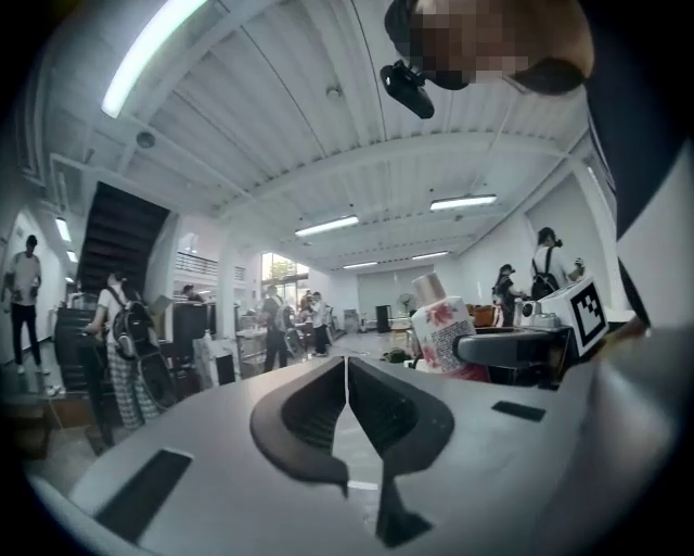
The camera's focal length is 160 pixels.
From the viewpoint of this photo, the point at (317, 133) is 1.412 meters away.
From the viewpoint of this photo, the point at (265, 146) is 1.449 meters away.
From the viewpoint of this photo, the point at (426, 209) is 3.090 meters away.
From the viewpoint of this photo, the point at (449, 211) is 3.106 meters away.
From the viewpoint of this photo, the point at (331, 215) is 3.162 meters away.
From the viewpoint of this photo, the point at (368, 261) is 4.930 meters away.
